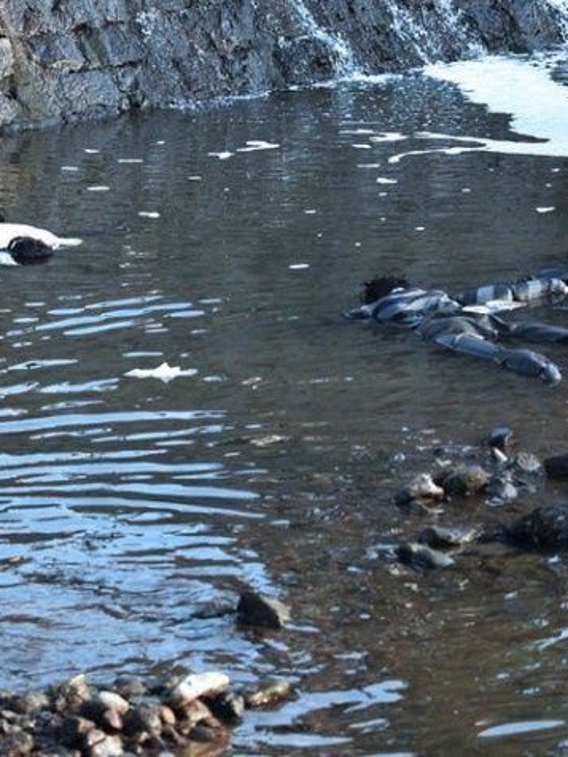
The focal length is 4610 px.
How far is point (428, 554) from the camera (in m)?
9.266
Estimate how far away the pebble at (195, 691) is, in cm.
791.8
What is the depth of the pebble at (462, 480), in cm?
1000.7
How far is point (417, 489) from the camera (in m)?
9.922
